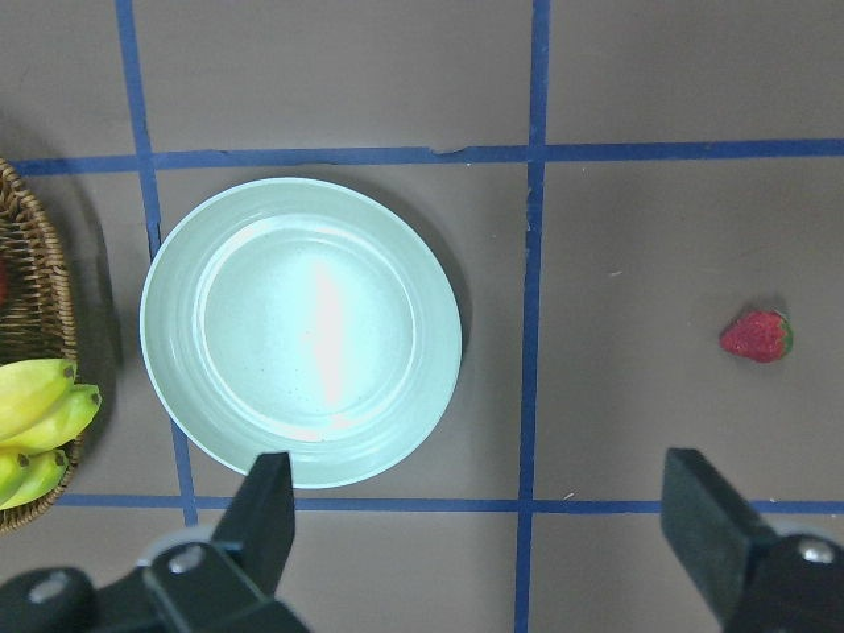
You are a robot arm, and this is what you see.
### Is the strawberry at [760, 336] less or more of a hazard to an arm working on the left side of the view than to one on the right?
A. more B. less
B

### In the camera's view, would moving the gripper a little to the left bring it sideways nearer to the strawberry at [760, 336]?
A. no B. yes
A

